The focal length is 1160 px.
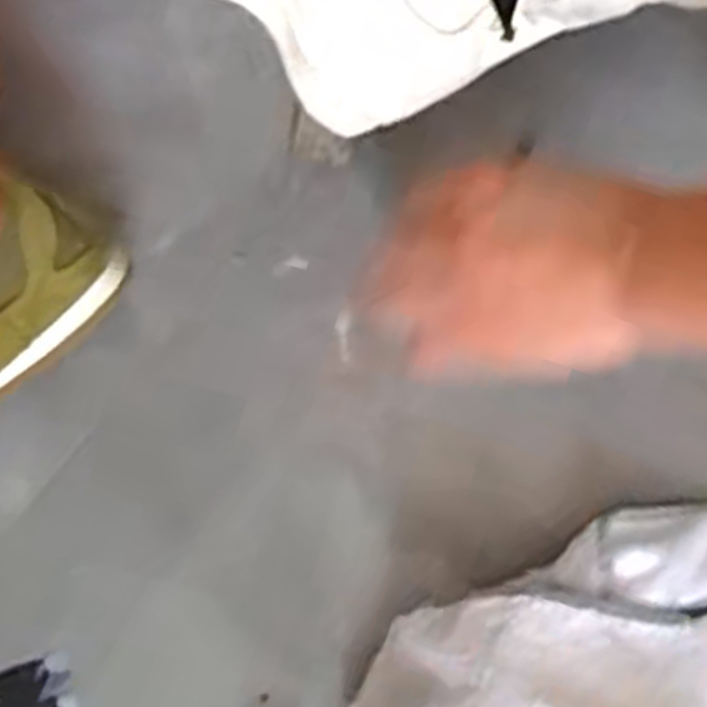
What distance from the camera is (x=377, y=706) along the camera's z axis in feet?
1.557

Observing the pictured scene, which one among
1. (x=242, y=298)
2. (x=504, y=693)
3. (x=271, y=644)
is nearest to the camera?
(x=504, y=693)

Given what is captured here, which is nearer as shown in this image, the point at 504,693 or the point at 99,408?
the point at 504,693

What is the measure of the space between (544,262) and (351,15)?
126 mm

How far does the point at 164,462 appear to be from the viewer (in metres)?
0.555

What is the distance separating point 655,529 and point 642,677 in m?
0.063

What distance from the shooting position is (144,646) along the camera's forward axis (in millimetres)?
525

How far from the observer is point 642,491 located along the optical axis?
1.690 feet

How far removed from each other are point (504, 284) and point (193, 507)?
0.662 feet

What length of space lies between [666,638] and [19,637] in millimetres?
278

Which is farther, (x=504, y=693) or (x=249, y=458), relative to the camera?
(x=249, y=458)

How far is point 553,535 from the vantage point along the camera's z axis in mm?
513

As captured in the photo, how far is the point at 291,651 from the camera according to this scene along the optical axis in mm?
519

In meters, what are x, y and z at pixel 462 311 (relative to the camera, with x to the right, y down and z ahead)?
(0.041, -0.016, 0.436)

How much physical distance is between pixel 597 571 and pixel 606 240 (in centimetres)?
15.4

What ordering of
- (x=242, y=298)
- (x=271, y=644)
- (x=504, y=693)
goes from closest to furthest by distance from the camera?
(x=504, y=693), (x=271, y=644), (x=242, y=298)

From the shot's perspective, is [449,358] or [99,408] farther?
[99,408]

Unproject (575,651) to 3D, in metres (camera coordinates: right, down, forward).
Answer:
(0.086, 0.114, 0.454)

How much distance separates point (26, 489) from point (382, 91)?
25.0cm

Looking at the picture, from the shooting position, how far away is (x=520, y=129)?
58.4cm

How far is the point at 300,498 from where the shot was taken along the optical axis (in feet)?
1.788

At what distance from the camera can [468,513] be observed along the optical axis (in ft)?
1.729

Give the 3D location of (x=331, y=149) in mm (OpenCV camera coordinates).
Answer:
(-11, -104, 585)
